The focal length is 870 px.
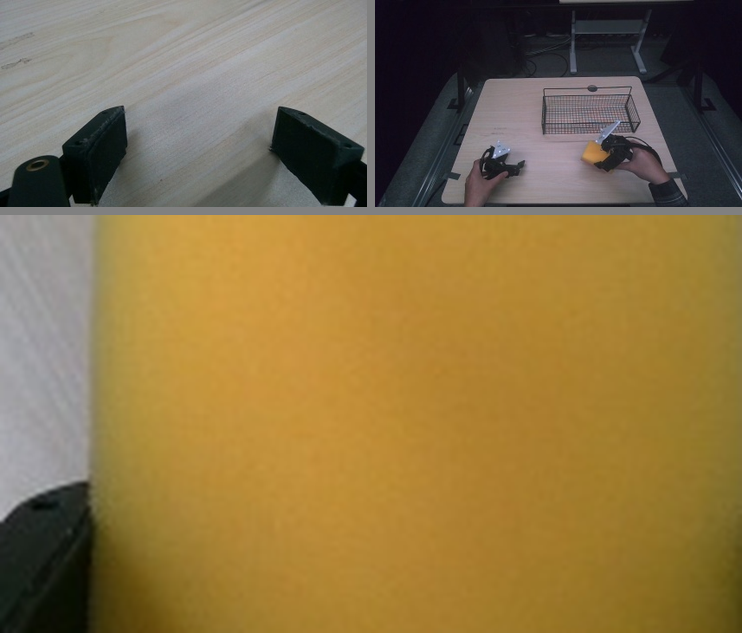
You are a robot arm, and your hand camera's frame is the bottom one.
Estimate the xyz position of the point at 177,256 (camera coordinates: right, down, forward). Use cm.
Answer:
(-2.0, -1.7, 8.8)

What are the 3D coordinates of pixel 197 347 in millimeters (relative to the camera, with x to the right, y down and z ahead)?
(-18, -8, 87)

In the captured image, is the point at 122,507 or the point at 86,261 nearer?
the point at 122,507

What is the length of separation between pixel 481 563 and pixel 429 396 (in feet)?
0.057

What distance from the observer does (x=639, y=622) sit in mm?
85

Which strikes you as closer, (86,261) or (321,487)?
(321,487)

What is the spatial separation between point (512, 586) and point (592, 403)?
0.020 meters

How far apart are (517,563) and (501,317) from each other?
0.081ft

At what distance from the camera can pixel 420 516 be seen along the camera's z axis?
0.085 metres

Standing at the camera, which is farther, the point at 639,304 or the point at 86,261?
the point at 86,261

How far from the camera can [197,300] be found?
88 mm

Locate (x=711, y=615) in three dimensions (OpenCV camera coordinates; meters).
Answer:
(0.033, 0.019, 0.086)

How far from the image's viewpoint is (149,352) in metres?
0.087

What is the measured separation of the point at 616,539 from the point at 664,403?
0.015 m

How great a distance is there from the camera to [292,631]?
83 mm

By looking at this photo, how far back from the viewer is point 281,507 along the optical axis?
0.085m

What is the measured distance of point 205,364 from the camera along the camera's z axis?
0.087 m

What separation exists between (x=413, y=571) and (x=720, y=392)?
0.036 meters

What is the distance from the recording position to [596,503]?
0.284 ft

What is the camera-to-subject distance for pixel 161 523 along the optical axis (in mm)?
85
